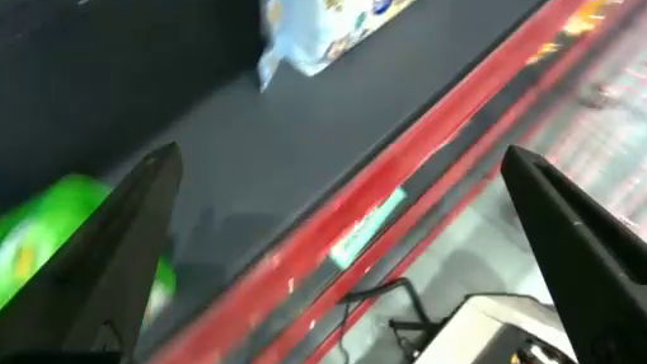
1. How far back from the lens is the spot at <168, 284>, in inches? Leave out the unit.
11.2
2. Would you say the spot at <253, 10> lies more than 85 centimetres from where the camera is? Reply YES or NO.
NO.
